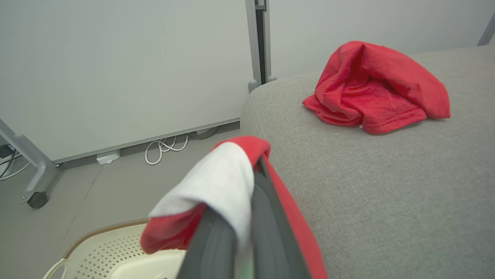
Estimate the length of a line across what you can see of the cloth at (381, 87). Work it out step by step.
Physical size ≈ 12.0 cm
Edges: (371, 132), (390, 49)
Size in pixels = √((390 − 371)² + (132 − 49)²) = 85 px
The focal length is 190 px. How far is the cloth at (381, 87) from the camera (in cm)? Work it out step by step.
Distance from the camera = focal length × physical size ÷ size in pixels = 190 × 12.0 ÷ 85 = 26.8 cm
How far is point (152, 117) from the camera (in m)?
0.766
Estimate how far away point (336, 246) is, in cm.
18.4
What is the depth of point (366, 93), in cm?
26.5
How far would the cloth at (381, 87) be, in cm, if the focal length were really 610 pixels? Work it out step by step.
Distance from the camera = focal length × physical size ÷ size in pixels = 610 × 12.0 ÷ 85 = 86.1 cm
